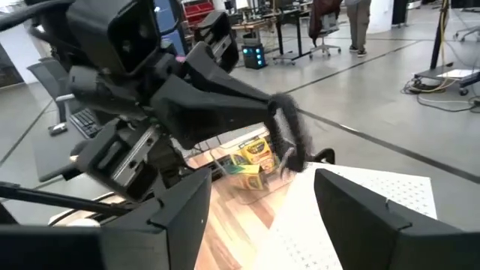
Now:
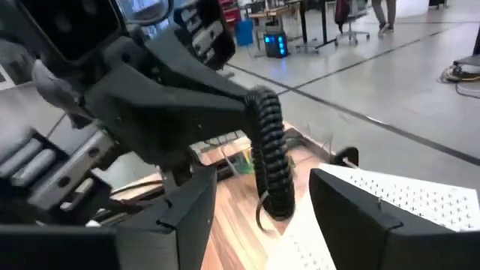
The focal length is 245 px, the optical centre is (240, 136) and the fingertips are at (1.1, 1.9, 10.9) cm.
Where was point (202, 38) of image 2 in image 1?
[217, 50]
